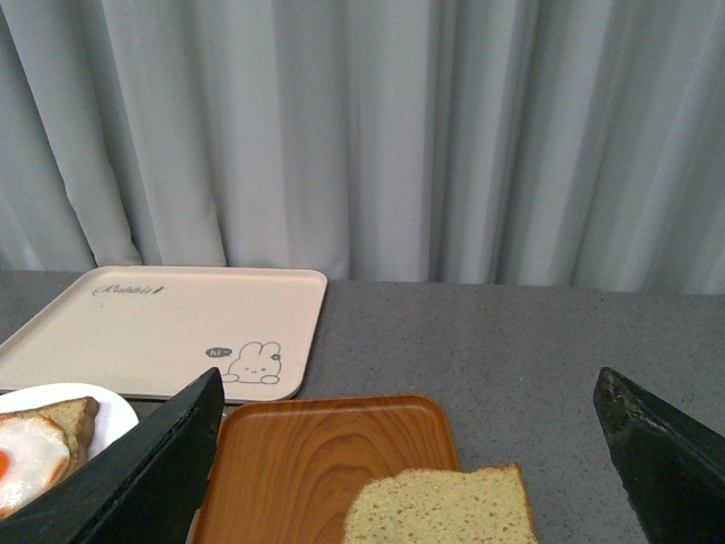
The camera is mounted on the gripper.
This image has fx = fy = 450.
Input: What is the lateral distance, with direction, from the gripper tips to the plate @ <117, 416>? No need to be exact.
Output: Left by 24 cm.
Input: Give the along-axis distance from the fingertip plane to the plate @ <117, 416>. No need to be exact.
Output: 22 cm.
